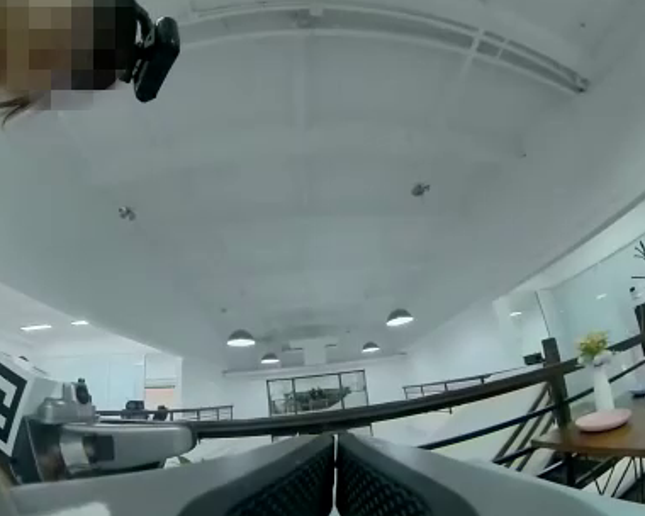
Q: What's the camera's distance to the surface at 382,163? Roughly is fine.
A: About 320 centimeters.
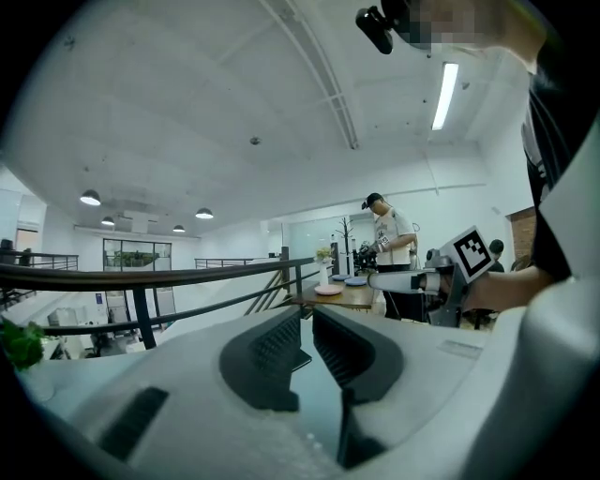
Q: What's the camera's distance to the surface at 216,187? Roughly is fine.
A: About 444 centimeters.
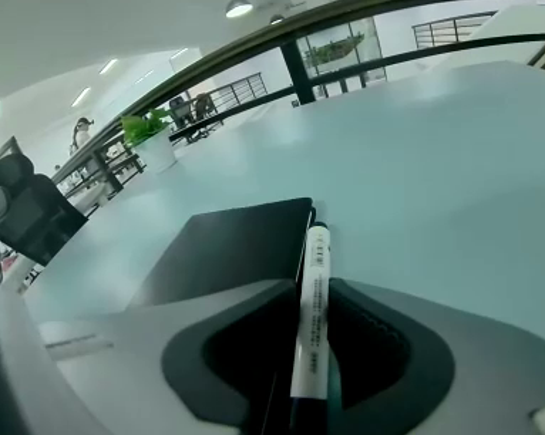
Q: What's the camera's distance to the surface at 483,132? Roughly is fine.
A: About 15 centimeters.
